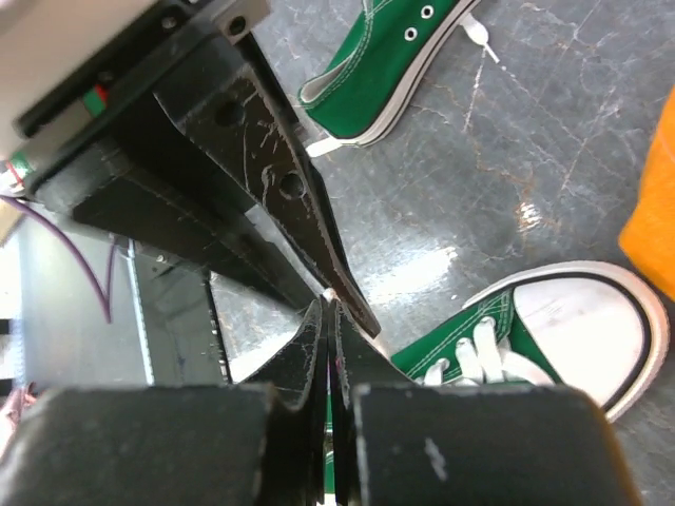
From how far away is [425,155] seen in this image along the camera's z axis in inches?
12.28

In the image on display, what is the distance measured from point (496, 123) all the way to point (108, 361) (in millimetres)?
525

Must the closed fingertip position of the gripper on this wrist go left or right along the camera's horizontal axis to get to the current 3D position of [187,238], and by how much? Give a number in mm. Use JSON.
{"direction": "left", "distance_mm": 43}

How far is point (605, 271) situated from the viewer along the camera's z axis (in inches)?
8.22

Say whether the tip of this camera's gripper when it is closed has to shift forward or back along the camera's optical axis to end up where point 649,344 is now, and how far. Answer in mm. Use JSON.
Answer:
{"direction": "forward", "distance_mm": 42}

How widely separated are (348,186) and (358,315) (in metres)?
0.204

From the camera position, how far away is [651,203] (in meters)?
0.198

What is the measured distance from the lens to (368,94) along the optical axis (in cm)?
29.4

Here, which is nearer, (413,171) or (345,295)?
(345,295)

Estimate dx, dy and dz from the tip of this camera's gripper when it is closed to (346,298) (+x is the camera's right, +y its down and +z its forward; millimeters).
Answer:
(6, -4, 6)

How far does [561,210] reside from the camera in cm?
25.5

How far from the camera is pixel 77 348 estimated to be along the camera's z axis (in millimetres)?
578

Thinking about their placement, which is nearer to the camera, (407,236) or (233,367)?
(407,236)

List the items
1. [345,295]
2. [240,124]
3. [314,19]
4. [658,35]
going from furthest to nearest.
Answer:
[314,19], [658,35], [345,295], [240,124]

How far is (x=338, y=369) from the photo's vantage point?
88mm

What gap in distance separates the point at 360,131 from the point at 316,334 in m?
0.233

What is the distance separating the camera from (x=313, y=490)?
0.068 metres

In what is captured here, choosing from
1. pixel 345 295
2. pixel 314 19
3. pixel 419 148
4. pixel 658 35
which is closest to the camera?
pixel 345 295

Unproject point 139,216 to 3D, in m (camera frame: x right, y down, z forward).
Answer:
(-0.054, -0.010, 0.113)

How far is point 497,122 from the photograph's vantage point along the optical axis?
0.931ft

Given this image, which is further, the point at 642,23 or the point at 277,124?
the point at 642,23

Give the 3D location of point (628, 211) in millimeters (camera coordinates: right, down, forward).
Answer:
(168, -25, 235)

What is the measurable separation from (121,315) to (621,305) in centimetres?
52.6

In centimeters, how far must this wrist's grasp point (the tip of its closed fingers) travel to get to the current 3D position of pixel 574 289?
13.9

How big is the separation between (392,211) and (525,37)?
150 mm

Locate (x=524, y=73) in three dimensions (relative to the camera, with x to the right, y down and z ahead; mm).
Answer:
(128, -123, 277)

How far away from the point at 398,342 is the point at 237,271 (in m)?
0.195
